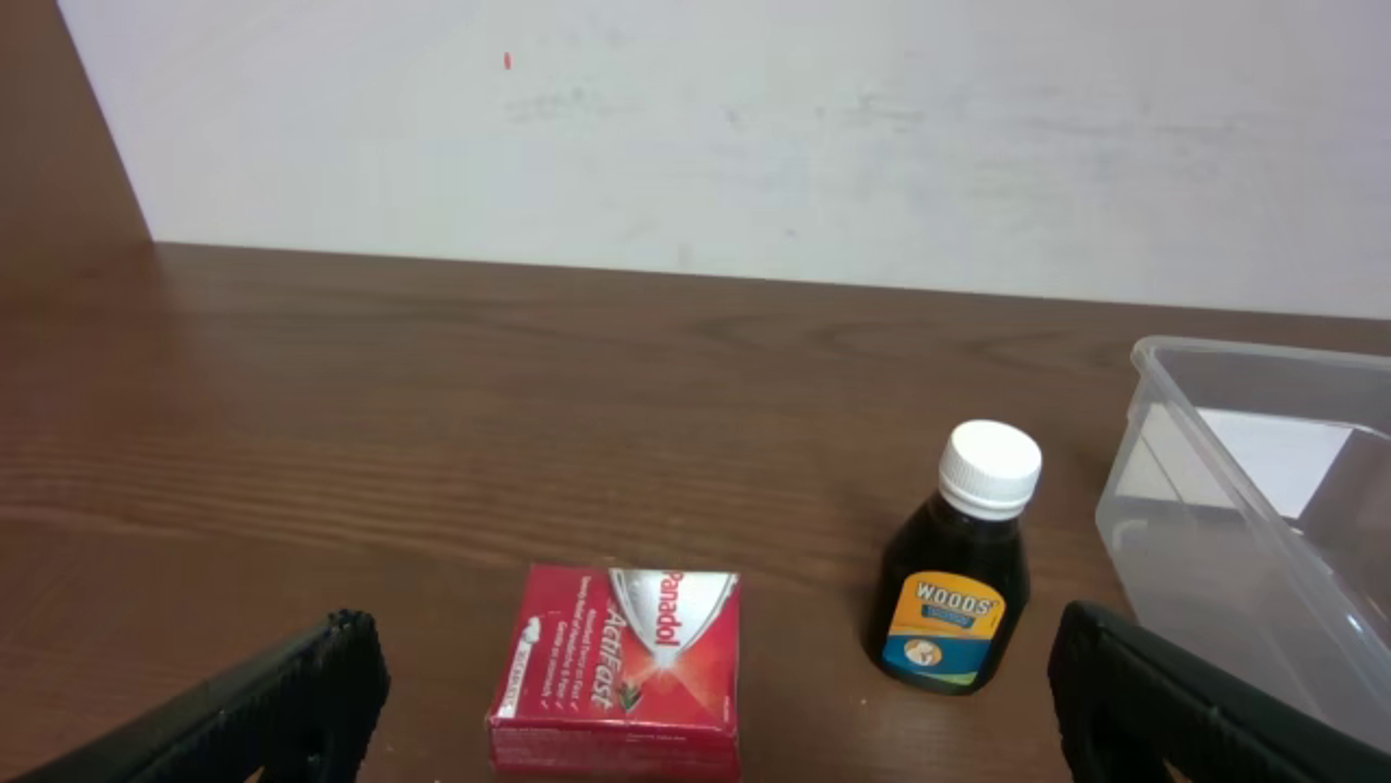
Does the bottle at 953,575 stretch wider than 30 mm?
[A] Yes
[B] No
[A]
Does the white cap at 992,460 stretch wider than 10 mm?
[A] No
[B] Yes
[B]
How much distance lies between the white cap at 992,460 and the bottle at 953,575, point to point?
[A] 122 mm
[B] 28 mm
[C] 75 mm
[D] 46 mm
[D]
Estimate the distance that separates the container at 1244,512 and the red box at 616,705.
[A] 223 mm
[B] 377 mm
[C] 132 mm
[A]
